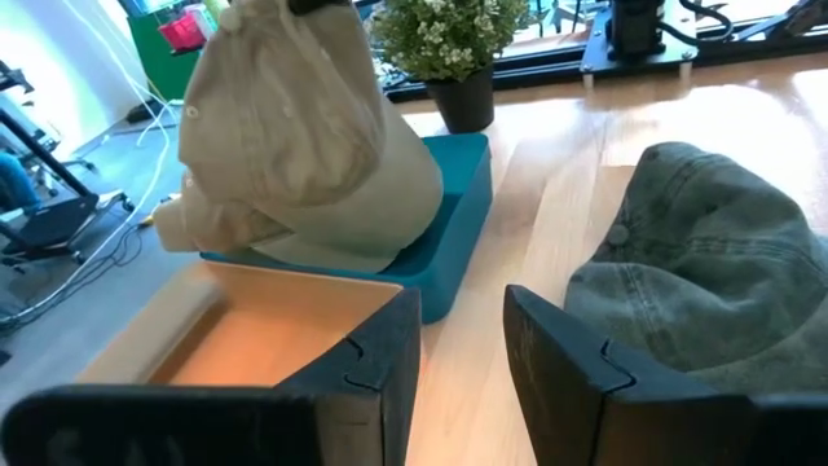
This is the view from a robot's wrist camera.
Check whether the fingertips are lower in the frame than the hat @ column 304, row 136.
Yes.
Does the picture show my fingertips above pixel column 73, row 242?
No.
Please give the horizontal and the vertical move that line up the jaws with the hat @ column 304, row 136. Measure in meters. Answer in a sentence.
To center the hat @ column 304, row 136 on the tool axis, the gripper moves 0.086 m left and 0.024 m up.
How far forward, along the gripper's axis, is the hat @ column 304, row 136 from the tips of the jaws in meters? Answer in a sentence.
The remaining forward travel before the fingers are even with the hat @ column 304, row 136 is 0.189 m.
